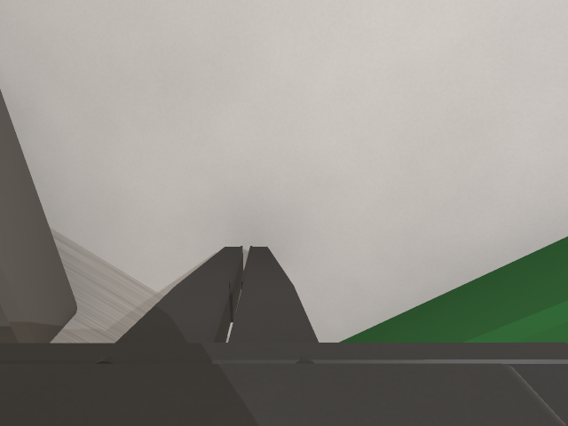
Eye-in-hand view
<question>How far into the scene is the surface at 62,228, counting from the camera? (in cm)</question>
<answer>about 14.7 centimetres</answer>
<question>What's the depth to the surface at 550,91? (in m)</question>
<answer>about 0.102 metres</answer>
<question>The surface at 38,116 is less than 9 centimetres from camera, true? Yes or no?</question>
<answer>no</answer>
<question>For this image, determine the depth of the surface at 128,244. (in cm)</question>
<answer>about 14.6 centimetres</answer>
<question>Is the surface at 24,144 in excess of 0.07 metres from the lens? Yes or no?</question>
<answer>yes</answer>
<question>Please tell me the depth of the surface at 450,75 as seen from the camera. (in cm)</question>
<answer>about 10.3 centimetres</answer>
